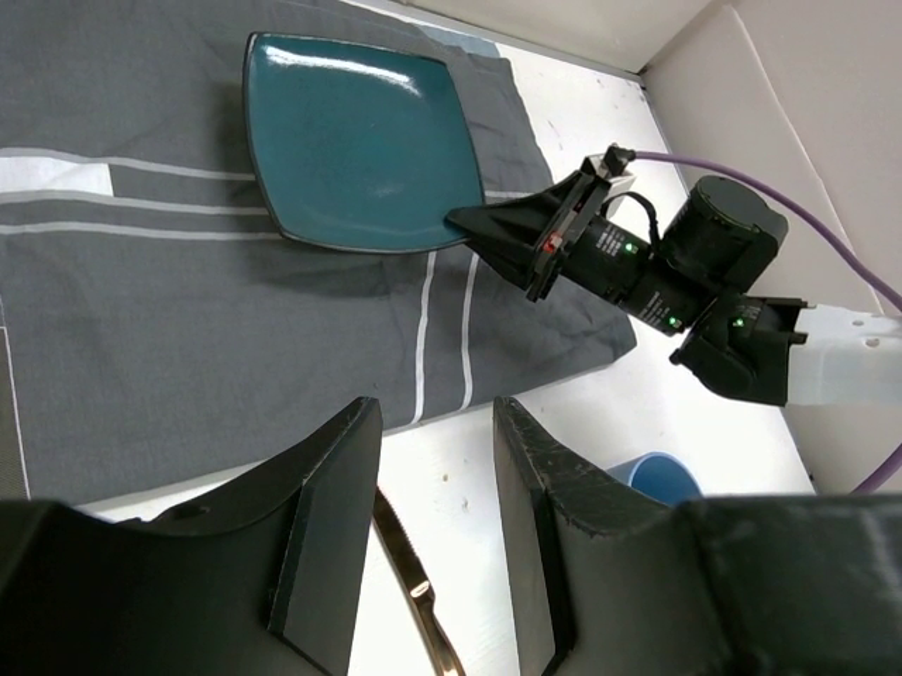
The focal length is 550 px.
What's the z-distance of the thin copper knife located at x=405, y=562 from the camera? I need it in inches.
approx. 15.4 in
How should I move, left or right, to get my gripper in line with the thin copper knife located at x=405, y=562?
left
Estimate the left/right move needed to align the gripper with the teal plate located at x=361, y=144. I need it in inches.
left by 2.6 in
What's the remaining forward stroke to the teal plate located at x=361, y=144? I need it in inches.
approx. 12.3 in
